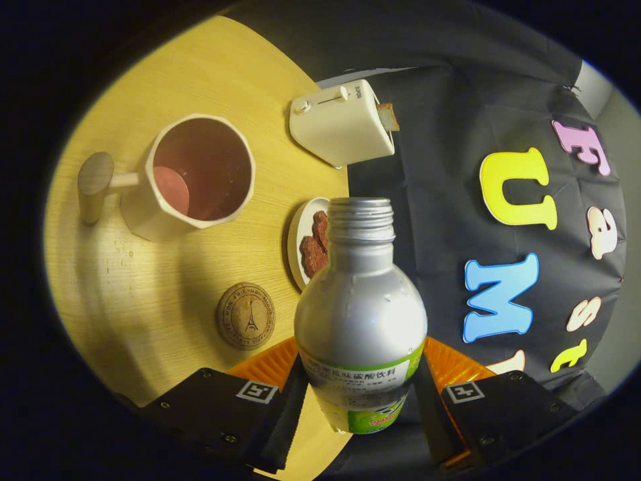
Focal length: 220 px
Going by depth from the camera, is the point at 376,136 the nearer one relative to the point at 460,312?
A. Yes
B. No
A
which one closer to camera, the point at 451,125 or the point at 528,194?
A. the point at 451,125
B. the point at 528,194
B
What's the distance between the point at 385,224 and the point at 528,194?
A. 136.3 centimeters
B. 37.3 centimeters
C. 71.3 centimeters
C
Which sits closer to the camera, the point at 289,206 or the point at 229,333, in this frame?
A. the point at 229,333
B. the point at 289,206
A
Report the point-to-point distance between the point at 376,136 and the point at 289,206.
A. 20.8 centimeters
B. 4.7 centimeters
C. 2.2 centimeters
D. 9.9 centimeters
A
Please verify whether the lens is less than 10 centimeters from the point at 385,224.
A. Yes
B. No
A
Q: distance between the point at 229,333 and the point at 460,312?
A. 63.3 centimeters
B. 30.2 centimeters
A
